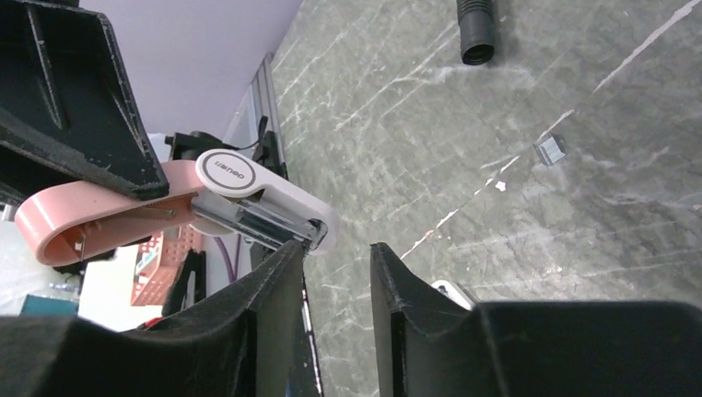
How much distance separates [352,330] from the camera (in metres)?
0.37

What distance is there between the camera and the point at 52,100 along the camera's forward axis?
13.2cm

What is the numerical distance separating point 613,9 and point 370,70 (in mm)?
245

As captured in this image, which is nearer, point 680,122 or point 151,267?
point 680,122

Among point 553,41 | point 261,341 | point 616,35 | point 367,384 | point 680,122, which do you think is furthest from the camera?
point 367,384

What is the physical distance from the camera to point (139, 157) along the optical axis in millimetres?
136

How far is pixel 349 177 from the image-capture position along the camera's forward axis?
0.42 meters

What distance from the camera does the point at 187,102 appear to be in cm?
78.8

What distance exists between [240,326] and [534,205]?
212 millimetres

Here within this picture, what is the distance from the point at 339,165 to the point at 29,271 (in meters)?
2.95

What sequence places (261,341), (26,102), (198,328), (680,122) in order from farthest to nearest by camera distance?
(680,122) > (26,102) > (261,341) > (198,328)

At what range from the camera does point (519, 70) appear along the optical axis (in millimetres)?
274

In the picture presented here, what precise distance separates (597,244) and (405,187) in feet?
0.54

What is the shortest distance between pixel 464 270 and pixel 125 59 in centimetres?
69.5

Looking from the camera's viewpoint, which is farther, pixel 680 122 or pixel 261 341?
pixel 680 122

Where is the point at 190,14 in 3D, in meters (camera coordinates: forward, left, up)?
(0.655, 0.265, 0.303)

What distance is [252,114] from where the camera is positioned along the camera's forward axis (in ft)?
2.42

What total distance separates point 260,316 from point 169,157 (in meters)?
0.43

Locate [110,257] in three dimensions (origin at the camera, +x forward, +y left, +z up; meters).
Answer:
(2.730, 1.657, -0.405)

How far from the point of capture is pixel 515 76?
27.6 cm

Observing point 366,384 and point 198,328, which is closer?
point 198,328

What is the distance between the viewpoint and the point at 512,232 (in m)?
0.25

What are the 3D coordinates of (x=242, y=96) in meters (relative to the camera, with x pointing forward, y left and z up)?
(0.802, 0.217, 0.205)
